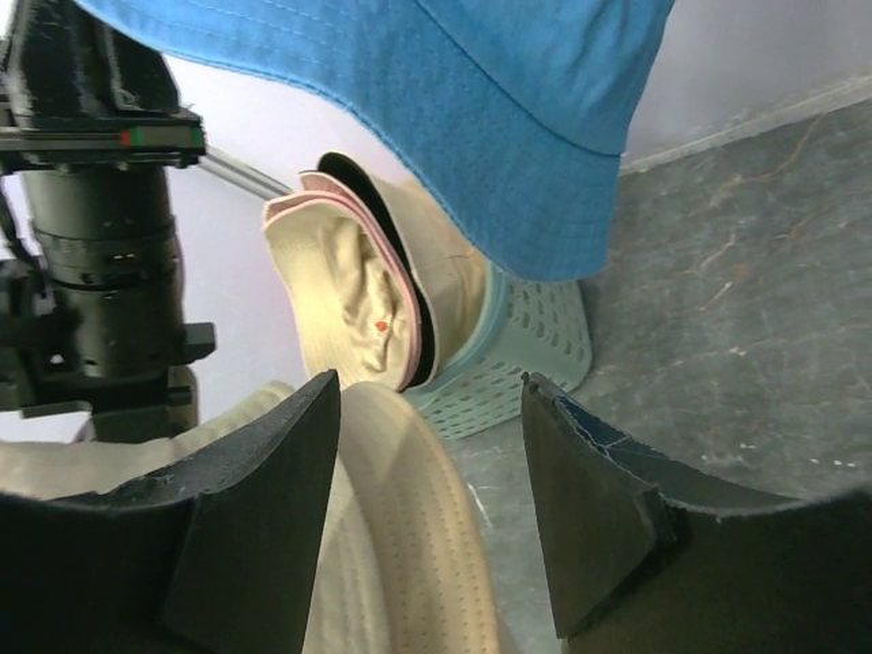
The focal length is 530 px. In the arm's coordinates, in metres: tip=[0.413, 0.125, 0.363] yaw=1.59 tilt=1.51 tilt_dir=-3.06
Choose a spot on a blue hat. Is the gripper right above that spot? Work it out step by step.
Blue hat: pixel (504, 102)
Spot straight below the gripper: (834, 552)
Gap right in the image ≈ 0.041 m, after correcting for the viewing angle (in raw pixels, the point is left of the landing spot)
Gap up in the image ≈ 0.085 m
Image right, in the arm's axes = (cos(yaw), sin(yaw)) = (cos(1.59), sin(1.59)) = (-0.019, 1.000)
Image up, in the arm's axes = (-sin(yaw), cos(yaw)) = (-1.000, -0.019)
Move = gap right * image right + gap up * image up = 0.041 * (-0.019, 1.000) + 0.085 * (-1.000, -0.019) = (-0.086, 0.039) m
Target = tip + move = (0.413, 0.125) + (-0.086, 0.039) = (0.327, 0.164) m
Length of the move = sqrt((-0.086)^2 + 0.039^2) = 0.094 m
Lined up (within 0.02 m)? 0.094 >= 0.02, so no
